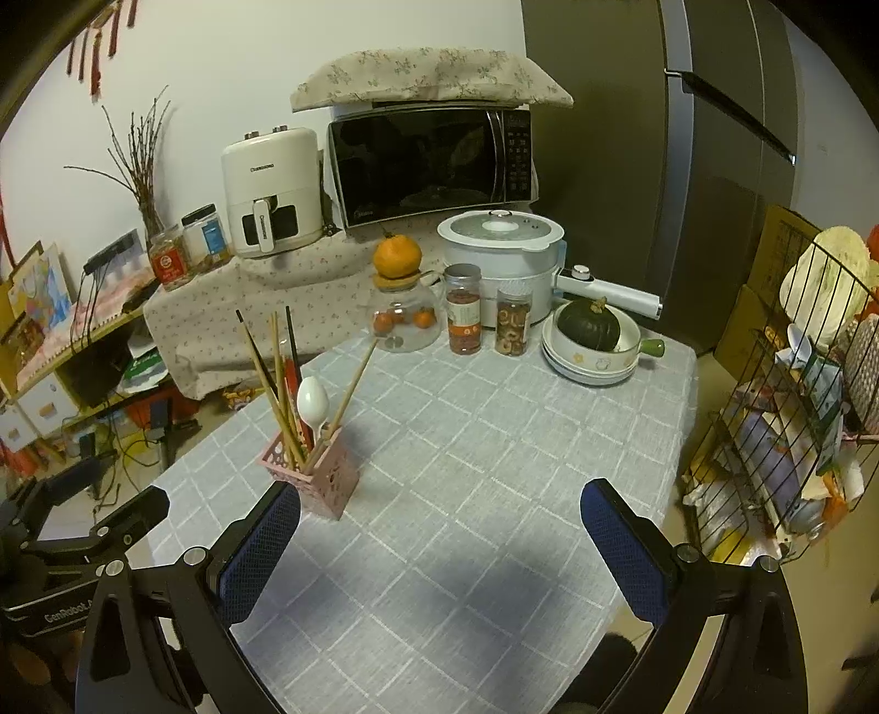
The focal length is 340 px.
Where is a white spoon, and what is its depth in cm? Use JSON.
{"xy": [312, 402], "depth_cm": 33.7}
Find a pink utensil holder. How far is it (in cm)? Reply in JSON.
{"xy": [324, 492], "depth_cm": 33.7}
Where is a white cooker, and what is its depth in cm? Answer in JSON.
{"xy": [514, 246], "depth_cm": 49.7}
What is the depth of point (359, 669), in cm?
24.1
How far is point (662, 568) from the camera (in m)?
0.06
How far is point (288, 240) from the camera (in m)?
0.66
